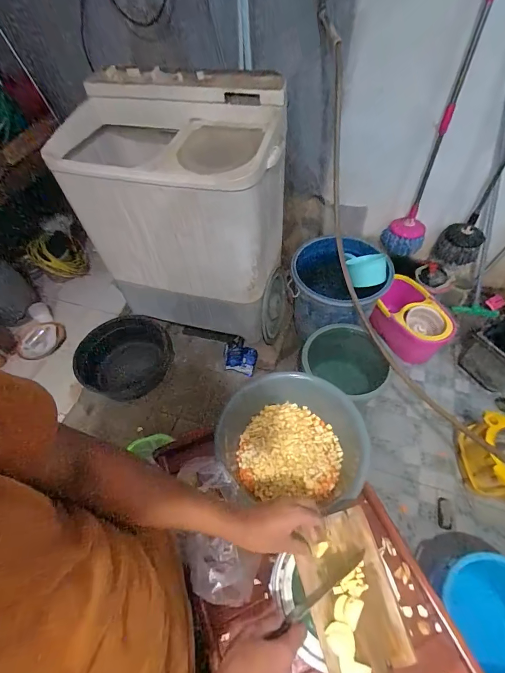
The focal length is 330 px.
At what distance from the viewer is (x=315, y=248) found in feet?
4.975

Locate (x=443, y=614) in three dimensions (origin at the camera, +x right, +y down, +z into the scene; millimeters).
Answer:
(357, 519, 620)

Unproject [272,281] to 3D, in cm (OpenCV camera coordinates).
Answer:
(8.7, -24.0, 145.6)

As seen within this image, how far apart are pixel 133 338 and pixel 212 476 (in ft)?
3.846

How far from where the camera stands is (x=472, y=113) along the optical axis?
1.313 metres

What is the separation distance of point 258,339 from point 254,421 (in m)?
0.806

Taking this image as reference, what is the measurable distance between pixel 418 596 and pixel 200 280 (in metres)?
1.136

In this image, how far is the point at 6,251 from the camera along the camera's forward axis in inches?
66.40

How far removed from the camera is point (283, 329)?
154.6 centimetres

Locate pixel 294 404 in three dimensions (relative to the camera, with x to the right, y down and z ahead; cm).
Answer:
(10.4, 16.9, 81.9)

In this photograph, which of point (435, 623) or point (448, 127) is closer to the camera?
point (435, 623)

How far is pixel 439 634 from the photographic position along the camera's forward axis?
60.1 centimetres

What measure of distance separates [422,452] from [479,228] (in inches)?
39.22

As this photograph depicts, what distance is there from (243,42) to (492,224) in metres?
1.276

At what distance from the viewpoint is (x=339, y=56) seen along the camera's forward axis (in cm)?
124.2

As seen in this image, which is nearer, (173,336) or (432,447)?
(432,447)

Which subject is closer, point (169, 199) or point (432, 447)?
point (169, 199)

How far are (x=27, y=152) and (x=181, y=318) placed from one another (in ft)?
2.873

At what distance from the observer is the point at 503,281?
166.8 cm

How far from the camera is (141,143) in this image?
1264mm

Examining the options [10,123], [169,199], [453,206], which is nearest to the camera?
[169,199]

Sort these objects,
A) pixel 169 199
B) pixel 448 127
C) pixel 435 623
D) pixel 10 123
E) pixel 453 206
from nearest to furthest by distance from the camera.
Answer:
pixel 435 623 → pixel 169 199 → pixel 10 123 → pixel 448 127 → pixel 453 206

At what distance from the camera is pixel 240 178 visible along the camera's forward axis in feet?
3.209
